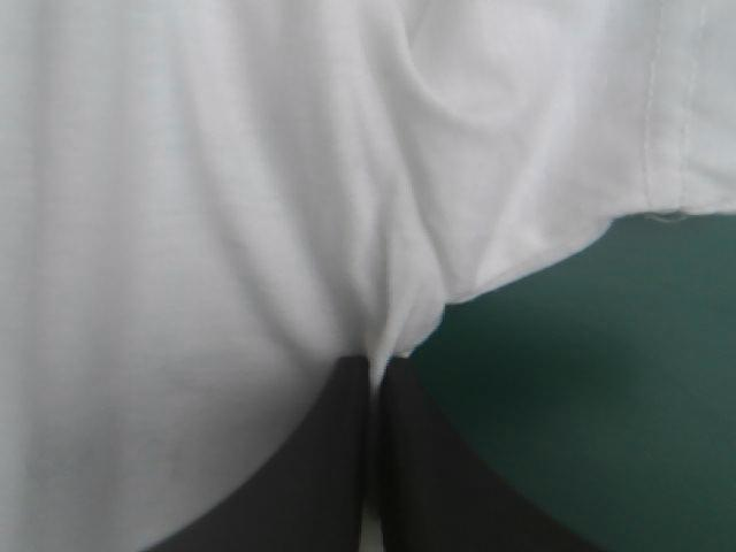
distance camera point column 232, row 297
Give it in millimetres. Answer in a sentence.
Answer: The z-distance from the camera to point column 232, row 297 is 120 mm.
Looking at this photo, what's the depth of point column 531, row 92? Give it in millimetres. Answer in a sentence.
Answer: The photo places point column 531, row 92 at a depth of 121 mm.
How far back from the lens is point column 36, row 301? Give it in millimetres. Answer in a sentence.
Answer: Judging by eye, point column 36, row 301 is 117 mm from the camera.
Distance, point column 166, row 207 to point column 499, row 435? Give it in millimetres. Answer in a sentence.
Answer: Taking depth into account, point column 166, row 207 and point column 499, row 435 are 86 mm apart.
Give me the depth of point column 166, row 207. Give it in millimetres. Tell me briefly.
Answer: Point column 166, row 207 sits 117 mm from the camera.
